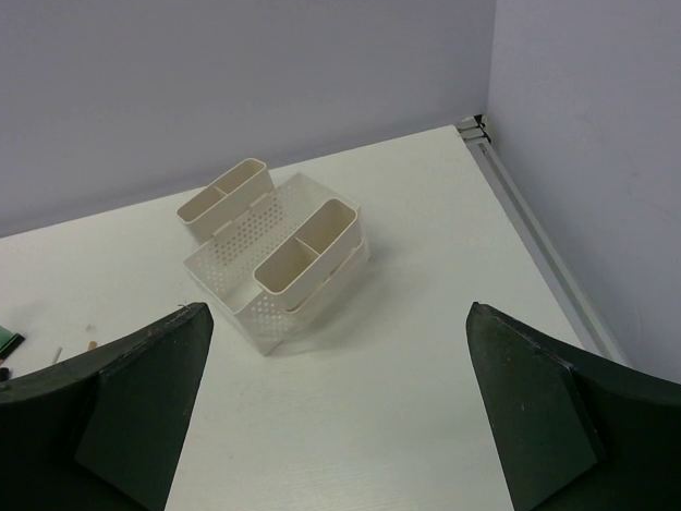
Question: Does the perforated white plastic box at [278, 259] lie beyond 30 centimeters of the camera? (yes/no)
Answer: yes

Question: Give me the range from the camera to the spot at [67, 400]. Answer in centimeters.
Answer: Maybe 7.2 centimeters.

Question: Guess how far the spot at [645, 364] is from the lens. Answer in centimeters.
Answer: 46.5 centimeters, roughly.

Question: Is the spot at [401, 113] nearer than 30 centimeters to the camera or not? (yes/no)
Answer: no

